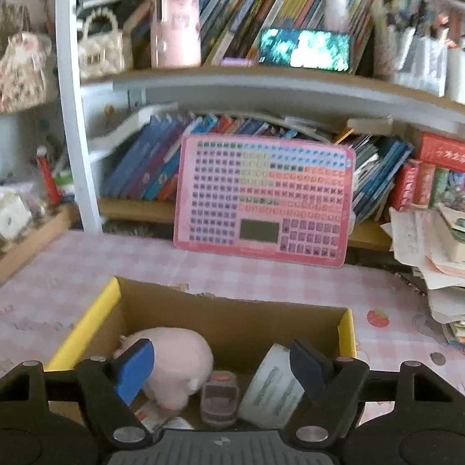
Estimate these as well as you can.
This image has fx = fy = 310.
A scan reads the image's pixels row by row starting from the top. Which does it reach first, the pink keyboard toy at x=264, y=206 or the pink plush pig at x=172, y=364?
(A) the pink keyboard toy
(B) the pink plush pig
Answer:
A
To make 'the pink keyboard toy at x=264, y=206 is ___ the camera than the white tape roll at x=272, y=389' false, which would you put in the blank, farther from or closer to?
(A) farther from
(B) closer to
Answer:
B
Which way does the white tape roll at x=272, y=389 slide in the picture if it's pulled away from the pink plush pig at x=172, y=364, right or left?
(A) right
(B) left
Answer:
A
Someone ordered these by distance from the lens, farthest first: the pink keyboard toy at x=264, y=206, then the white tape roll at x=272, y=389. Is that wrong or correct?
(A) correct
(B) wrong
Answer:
A
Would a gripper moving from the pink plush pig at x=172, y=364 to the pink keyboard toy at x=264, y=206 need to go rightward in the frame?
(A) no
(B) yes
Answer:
B
